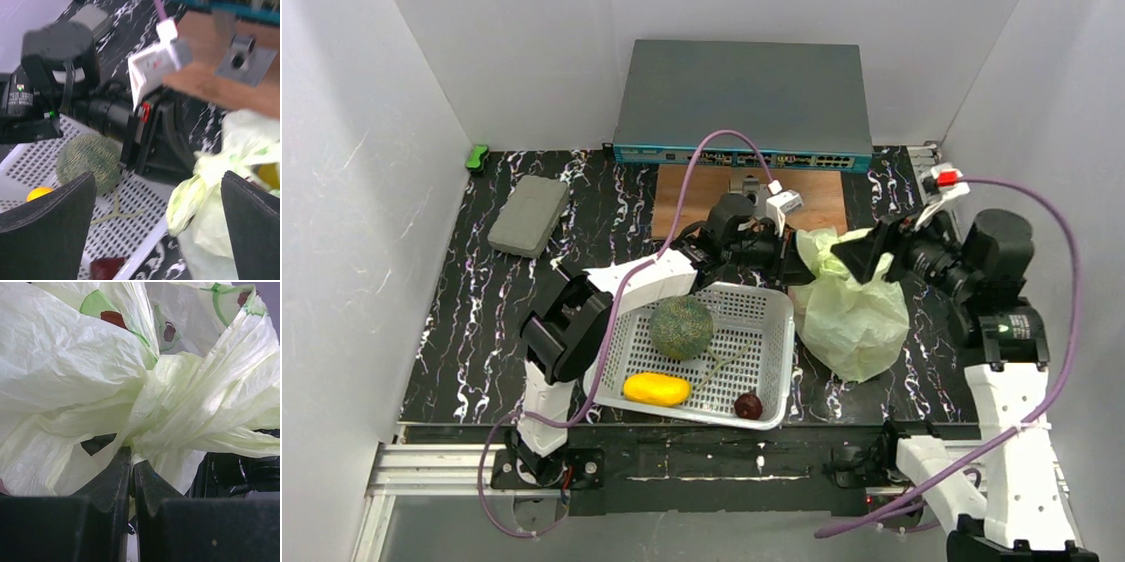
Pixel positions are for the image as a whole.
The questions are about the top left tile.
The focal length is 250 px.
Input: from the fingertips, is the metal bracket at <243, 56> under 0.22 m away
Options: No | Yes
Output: No
